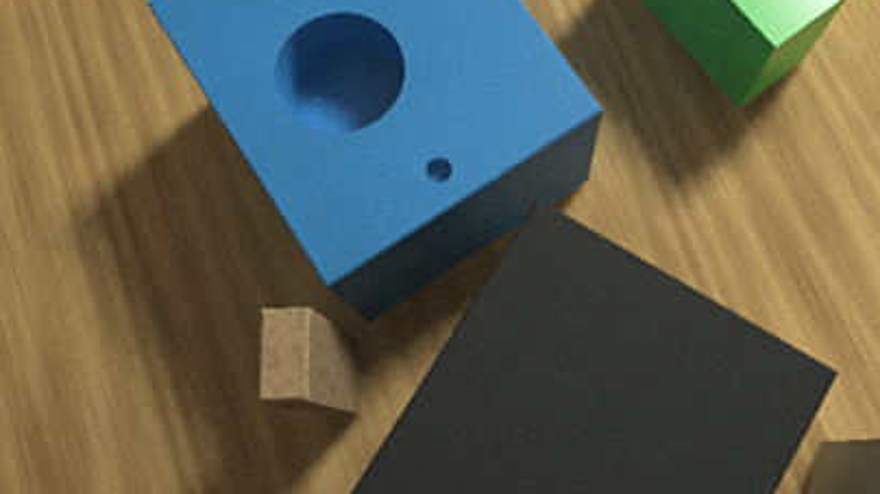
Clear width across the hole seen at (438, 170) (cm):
0.6
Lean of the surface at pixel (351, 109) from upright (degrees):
90
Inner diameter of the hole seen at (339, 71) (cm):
2.9
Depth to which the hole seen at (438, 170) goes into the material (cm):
0.4
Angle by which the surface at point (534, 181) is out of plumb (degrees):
0
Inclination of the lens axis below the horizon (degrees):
75
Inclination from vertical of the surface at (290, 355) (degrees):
90
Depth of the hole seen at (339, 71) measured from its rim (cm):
1.8
